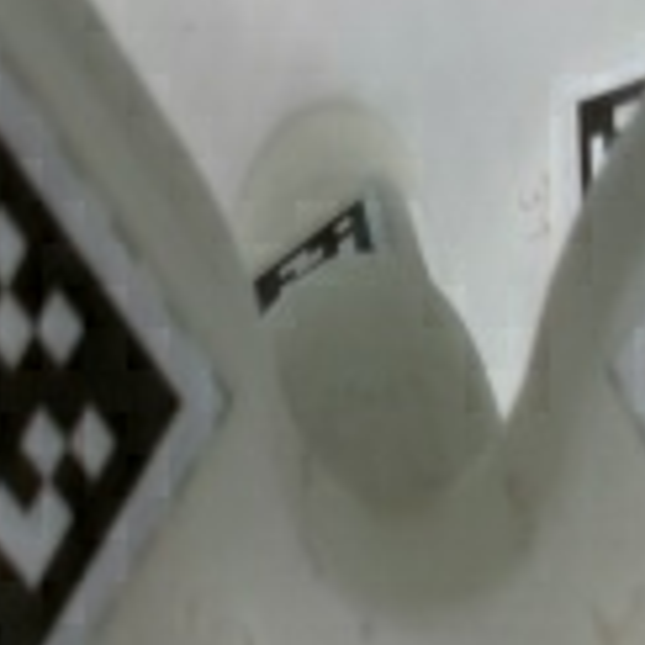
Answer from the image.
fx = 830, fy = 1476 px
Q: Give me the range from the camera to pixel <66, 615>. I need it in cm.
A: approximately 6.5 cm
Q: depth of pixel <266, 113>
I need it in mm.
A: approximately 162 mm
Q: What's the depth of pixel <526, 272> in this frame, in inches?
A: approximately 6.7 in
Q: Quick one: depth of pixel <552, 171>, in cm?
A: approximately 16.7 cm
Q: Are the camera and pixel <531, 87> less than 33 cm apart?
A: yes
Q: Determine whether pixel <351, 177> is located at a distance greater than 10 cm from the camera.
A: yes
